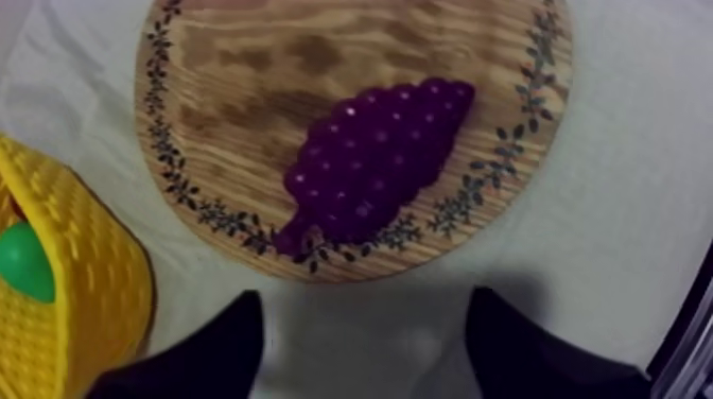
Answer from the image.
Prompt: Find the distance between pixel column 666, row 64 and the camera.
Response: 21 cm

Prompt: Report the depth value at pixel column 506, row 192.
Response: 24 cm

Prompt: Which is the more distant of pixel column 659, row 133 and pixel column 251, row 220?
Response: pixel column 251, row 220

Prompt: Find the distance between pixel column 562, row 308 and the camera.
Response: 24 cm

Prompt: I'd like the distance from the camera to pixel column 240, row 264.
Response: 30 cm

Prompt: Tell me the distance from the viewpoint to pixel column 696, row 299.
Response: 21 cm

